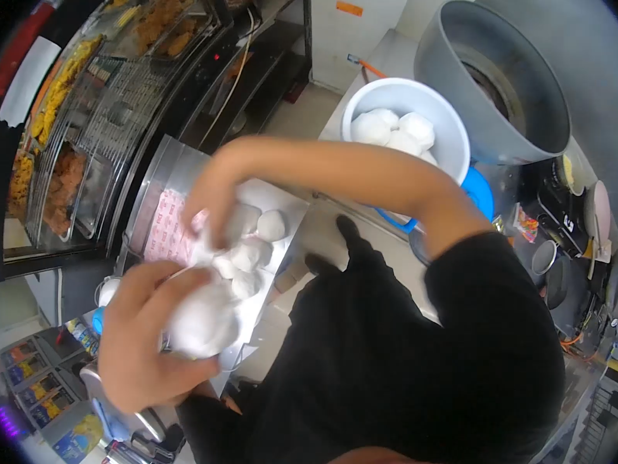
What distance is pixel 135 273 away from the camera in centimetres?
16.0

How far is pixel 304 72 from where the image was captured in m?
1.41

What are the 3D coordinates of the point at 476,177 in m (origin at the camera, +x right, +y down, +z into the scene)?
(0.515, -0.171, 0.593)

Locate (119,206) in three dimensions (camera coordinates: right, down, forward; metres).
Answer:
(-0.596, -0.083, 0.572)

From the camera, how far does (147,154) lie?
59.8 centimetres

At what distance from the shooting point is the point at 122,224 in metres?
0.60

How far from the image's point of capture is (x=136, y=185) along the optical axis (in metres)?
0.60

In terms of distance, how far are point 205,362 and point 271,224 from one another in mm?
502

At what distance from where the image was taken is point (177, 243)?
2.277 ft

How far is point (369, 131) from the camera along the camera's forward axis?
400 mm

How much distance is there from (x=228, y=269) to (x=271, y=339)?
2.042ft

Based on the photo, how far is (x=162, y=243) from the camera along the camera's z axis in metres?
0.70

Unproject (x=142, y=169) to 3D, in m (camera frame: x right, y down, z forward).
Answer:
(-0.529, -0.197, 0.600)

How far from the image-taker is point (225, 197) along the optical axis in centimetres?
25.1
